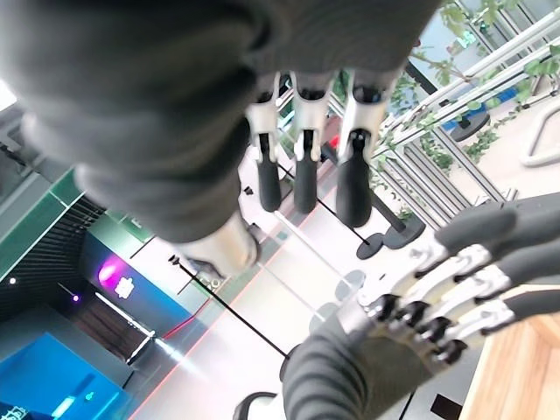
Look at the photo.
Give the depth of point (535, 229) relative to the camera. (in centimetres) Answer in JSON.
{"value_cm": 16.4}

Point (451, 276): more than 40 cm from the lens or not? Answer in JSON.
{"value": false}

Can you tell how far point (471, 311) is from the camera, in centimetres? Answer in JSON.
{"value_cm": 18.4}

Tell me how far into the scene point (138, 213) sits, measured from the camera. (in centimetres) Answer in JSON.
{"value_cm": 7.2}

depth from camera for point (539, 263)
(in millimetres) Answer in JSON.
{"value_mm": 160}

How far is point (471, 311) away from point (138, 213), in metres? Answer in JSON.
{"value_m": 0.213}

